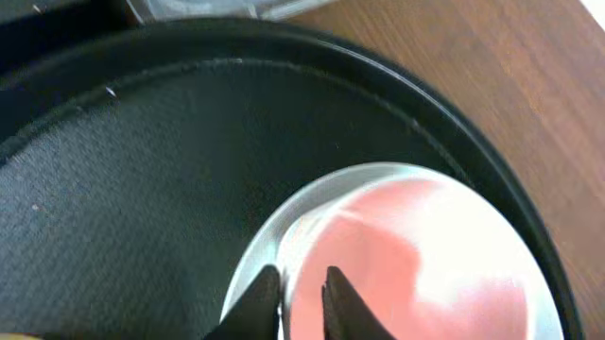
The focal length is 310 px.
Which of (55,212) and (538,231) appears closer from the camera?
(55,212)

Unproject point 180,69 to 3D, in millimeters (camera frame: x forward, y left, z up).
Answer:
(197, 77, 64)

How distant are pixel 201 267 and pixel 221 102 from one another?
10.3cm

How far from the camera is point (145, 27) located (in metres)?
0.18

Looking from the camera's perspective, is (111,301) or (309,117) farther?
(309,117)

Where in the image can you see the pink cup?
(415, 264)

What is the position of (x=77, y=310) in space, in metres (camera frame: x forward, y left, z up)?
(0.154, 0.112, -0.072)

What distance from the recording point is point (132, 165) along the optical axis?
0.584ft

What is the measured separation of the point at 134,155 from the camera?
0.590 feet

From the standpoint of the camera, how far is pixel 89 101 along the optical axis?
0.18 metres

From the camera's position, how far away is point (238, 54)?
0.20 metres

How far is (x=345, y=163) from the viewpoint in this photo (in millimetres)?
207

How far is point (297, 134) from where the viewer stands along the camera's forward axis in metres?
0.21

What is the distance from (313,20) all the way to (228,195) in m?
0.15

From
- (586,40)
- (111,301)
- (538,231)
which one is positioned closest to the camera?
(111,301)

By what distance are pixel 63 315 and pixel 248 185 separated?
0.11 meters

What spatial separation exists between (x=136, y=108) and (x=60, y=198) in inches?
2.55

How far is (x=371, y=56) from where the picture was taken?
0.692 feet
